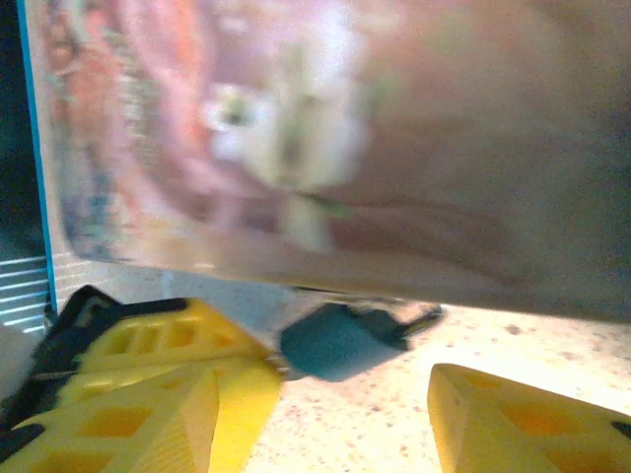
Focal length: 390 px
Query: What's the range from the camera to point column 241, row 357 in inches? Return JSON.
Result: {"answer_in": 4.2}
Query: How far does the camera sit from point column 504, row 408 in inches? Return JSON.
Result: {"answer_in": 2.7}
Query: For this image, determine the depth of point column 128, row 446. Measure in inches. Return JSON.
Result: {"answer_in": 2.3}
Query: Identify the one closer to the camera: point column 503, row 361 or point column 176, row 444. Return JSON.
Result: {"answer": "point column 176, row 444"}
